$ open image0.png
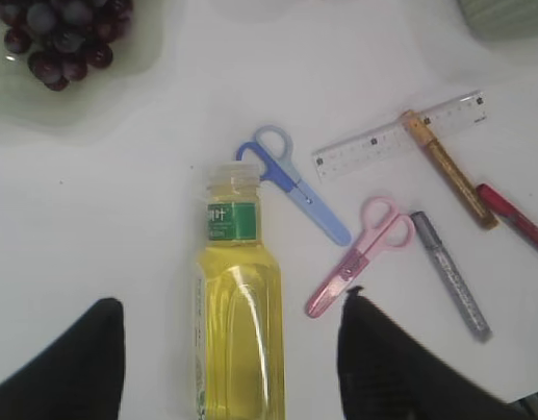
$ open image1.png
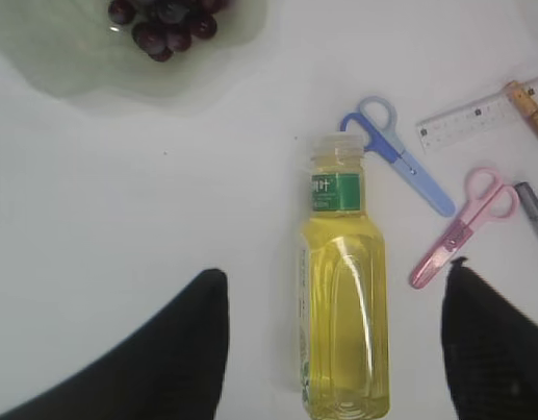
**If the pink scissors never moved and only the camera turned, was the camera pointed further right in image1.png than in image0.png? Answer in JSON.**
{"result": "no"}

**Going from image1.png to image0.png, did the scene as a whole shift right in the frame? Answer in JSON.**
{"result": "no"}

